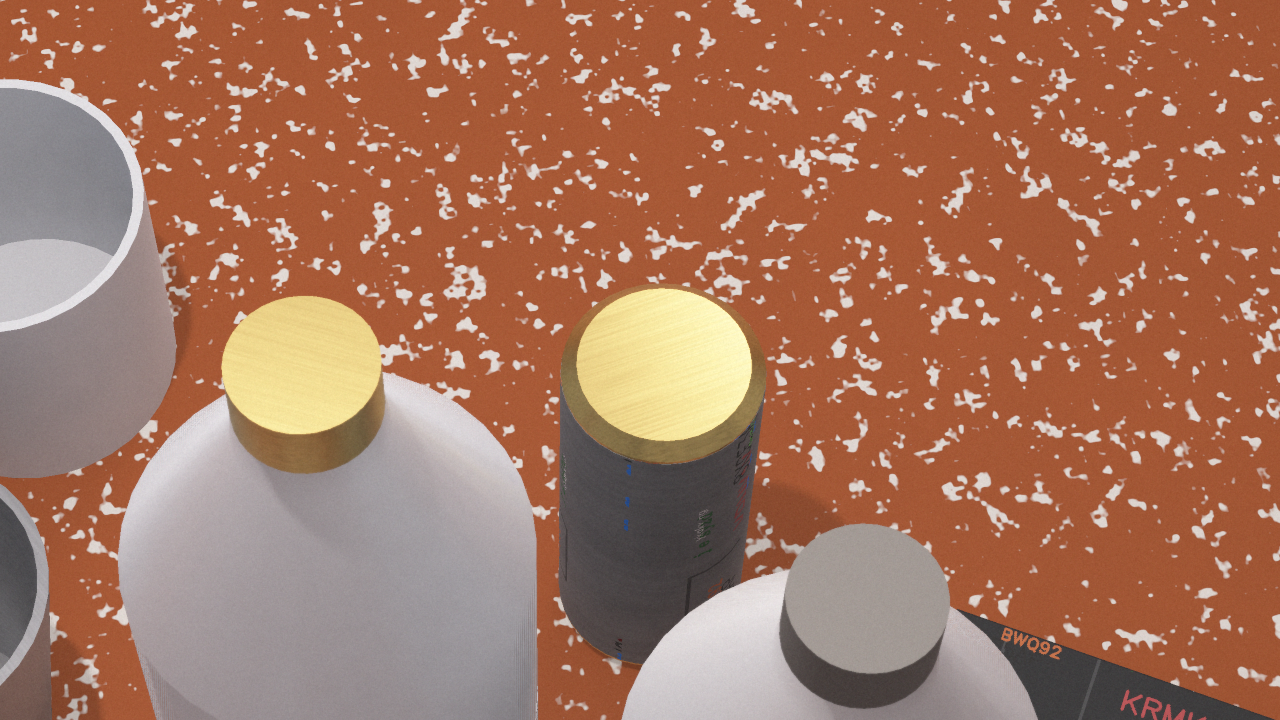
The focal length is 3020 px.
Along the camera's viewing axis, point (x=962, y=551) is 0.90 m out.
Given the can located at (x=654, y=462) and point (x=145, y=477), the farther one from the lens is the can located at (x=654, y=462).
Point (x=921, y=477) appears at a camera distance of 0.91 m.
